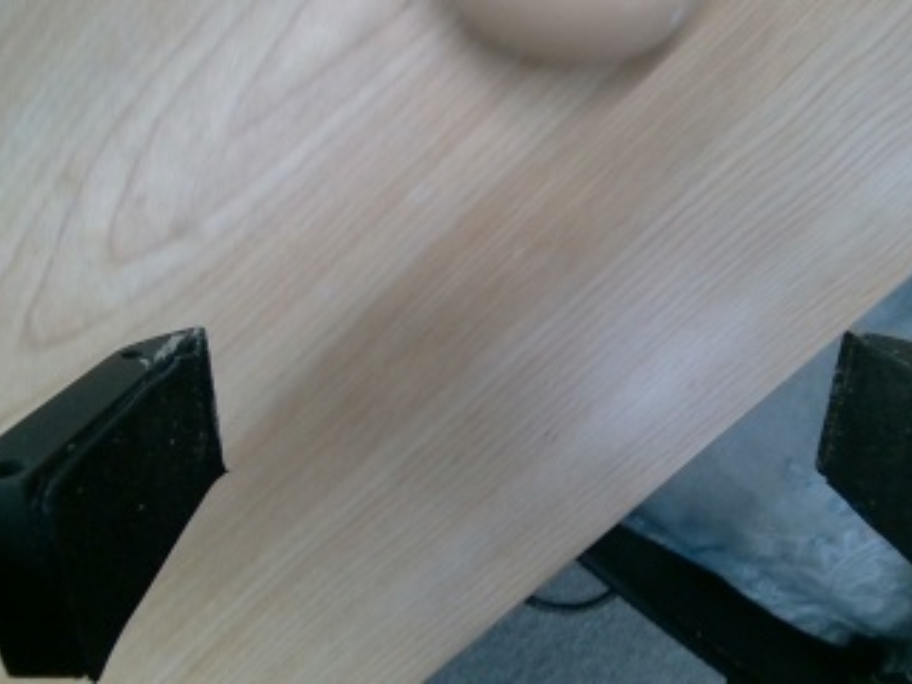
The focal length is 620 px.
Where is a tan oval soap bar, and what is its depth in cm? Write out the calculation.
Pixel: (557, 29)
Opposite edges: (477, 31), (674, 31)
Span in the image = 674 - 477 = 197 px
True span ≈ 4.0 cm
Distance from the camera = focal length · true span / span in the image = 620 · 4.0 / 197 = 12.6 cm
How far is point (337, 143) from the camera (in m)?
0.130
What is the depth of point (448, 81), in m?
0.128
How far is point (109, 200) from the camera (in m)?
0.132
